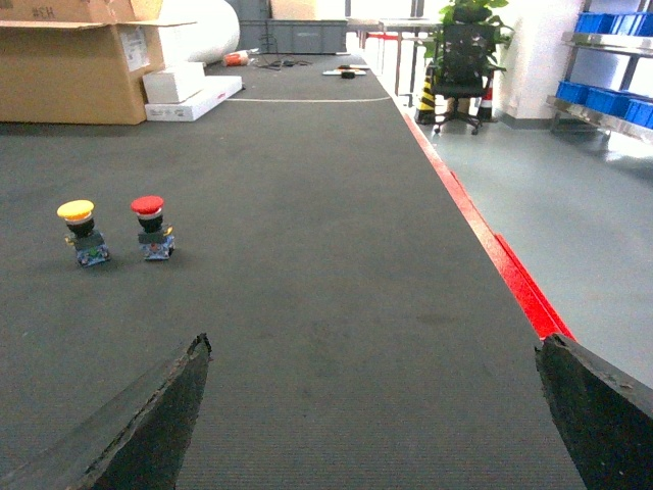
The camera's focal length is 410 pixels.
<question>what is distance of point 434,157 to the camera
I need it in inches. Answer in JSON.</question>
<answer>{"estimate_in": 35.9}</answer>
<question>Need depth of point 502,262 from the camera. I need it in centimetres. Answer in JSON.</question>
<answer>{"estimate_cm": 54.1}</answer>
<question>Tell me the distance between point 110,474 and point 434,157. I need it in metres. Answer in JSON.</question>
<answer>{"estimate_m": 0.922}</answer>
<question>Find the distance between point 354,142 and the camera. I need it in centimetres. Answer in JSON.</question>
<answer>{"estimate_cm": 100.9}</answer>
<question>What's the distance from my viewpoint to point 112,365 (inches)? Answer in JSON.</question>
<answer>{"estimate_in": 14.8}</answer>
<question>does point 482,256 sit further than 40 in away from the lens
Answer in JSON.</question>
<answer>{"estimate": false}</answer>
